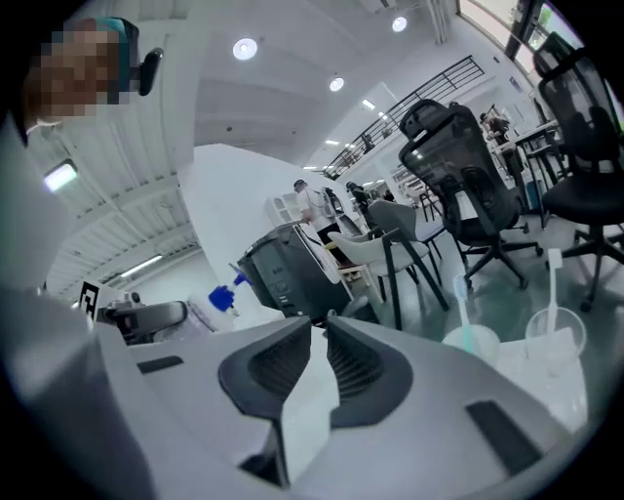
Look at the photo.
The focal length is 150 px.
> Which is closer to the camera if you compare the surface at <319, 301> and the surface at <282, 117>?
the surface at <319, 301>
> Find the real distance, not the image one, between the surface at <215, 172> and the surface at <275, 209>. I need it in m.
approximately 1.40 meters
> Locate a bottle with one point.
<221, 299>
